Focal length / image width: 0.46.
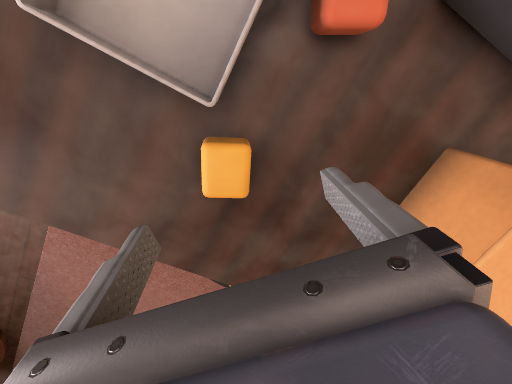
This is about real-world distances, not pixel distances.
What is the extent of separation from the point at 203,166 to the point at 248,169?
0.036 meters

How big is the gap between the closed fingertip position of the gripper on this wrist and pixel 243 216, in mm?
95

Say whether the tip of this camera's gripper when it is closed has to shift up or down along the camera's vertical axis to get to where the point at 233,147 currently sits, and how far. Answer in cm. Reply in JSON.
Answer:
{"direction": "up", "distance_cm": 4.6}

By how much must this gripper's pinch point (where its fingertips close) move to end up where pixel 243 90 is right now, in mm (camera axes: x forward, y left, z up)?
(46, -2, 95)

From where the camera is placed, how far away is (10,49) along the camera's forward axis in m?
0.176

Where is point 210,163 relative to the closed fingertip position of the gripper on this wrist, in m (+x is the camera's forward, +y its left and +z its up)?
(0.038, 0.024, 0.034)

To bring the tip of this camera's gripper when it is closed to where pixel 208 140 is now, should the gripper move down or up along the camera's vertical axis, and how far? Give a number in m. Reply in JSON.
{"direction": "up", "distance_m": 0.053}

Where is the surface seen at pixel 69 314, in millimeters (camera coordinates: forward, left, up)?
(97, 73, -48)

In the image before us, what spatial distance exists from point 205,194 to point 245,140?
5.6cm

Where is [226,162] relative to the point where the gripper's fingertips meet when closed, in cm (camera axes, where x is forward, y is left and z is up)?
(3.8, 1.1, 3.5)

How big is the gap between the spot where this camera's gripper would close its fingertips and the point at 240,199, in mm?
86

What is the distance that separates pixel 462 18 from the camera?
19.3cm

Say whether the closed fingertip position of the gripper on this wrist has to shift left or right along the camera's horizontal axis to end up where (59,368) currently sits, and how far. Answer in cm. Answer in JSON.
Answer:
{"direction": "left", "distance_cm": 3.6}

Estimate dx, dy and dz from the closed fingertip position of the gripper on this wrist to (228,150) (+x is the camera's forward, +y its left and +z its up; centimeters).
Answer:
(3.5, 0.9, 4.4)

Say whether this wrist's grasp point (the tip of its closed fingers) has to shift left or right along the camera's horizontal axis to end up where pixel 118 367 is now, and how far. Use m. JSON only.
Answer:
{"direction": "left", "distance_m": 0.019}

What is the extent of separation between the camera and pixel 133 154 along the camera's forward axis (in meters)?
0.214

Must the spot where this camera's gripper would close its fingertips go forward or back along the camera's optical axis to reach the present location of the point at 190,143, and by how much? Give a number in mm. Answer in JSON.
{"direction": "forward", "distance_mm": 59}

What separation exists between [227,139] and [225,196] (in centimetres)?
4.7

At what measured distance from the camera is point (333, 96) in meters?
0.209

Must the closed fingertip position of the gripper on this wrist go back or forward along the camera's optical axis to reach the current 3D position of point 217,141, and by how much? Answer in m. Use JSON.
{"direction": "forward", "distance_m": 0.038}
